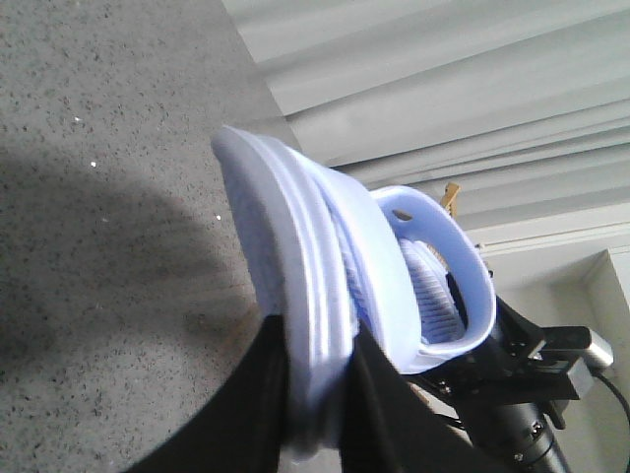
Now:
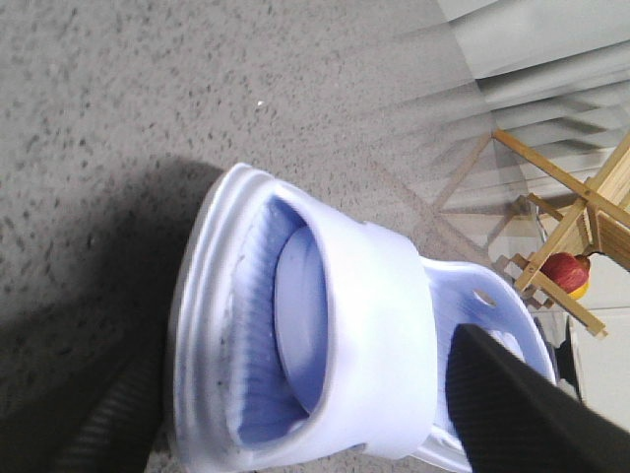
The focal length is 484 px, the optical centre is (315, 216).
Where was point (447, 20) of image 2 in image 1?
[283, 114]
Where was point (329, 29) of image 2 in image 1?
[155, 86]
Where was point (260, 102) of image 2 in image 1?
[77, 119]
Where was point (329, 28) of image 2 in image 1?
[155, 85]
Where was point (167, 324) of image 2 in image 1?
on the gripper
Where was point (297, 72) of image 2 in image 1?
[118, 108]
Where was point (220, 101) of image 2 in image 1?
[38, 106]
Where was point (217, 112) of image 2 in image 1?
[34, 114]
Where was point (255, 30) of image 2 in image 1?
[80, 67]
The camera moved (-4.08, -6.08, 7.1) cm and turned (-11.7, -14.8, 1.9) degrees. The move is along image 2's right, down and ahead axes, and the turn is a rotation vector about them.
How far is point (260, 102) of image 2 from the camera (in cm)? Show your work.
In image 1: (77, 119)
Lens distortion: small
Corrected for the turn = (77, 119) rotated by (11.7, 14.8, -1.9) degrees = (204, 30)
Shift in y = 30 − 102 = -72 px
Pixels from centre = 30 − 216 = -186 px
Depth = (focal length × move down − pixels from centre × move ahead) / shift = (484 × (-6.08) − (-186) × 7.1) / (-72) = (-2942.72 − (-1320.6)) / (-72) = -1622.12 / (-72) = 22.5 cm
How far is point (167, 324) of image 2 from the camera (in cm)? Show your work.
In image 1: it moves with the camera, so can't triangulate
Depth by eye ≈ 11.0 cm
